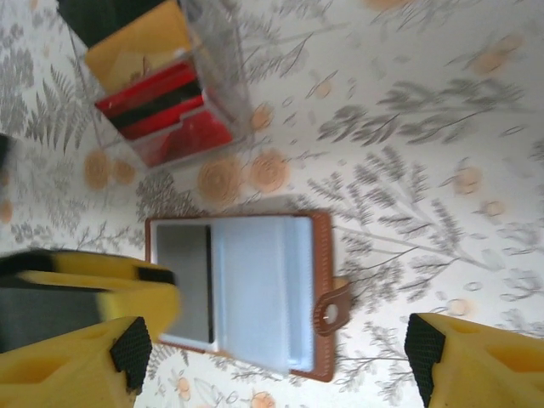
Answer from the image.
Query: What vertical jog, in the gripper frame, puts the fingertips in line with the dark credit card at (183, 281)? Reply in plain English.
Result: Move 8.7 centimeters down.
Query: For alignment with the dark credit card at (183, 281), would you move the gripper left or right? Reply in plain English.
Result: Should be left.
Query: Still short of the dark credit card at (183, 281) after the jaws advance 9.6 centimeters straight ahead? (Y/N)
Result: Y
